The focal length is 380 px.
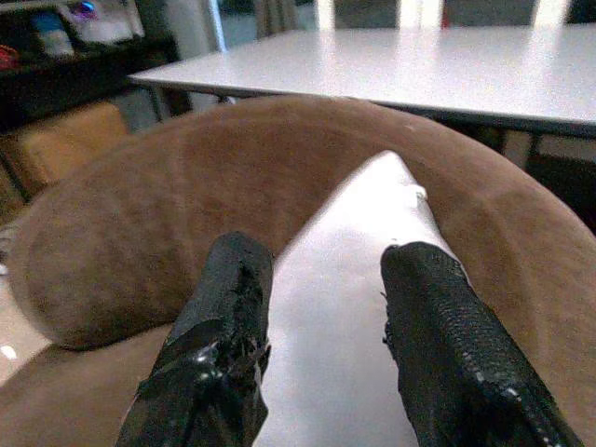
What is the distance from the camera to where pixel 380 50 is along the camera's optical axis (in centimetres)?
89.7

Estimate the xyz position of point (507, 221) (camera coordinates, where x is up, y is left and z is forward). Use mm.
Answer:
(-1, -198, 364)

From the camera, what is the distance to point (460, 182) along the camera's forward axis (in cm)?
40.9

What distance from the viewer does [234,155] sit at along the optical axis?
0.59 m

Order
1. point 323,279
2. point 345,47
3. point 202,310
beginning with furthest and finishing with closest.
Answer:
point 345,47 → point 323,279 → point 202,310

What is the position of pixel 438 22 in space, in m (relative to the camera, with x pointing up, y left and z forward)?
(0.558, -0.389, 1.070)

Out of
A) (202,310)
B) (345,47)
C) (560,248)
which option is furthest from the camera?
(345,47)

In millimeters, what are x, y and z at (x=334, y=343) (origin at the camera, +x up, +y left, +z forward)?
(-72, -20, 222)

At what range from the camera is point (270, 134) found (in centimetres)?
56.6

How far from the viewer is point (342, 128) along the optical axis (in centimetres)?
51.5

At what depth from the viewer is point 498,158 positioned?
1.396 feet

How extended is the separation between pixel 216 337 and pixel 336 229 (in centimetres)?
23.7

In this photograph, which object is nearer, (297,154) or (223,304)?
(223,304)

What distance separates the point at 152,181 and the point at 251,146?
0.18m

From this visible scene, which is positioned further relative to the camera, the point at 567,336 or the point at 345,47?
the point at 345,47

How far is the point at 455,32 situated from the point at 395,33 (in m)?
0.17

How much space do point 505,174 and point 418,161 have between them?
9.1 centimetres

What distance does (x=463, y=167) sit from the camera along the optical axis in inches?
16.54

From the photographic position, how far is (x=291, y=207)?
0.53m

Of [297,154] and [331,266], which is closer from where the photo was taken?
[331,266]

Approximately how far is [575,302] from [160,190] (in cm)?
56.4

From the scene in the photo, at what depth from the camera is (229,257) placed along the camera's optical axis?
0.261 ft

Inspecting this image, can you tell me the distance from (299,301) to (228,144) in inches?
15.37
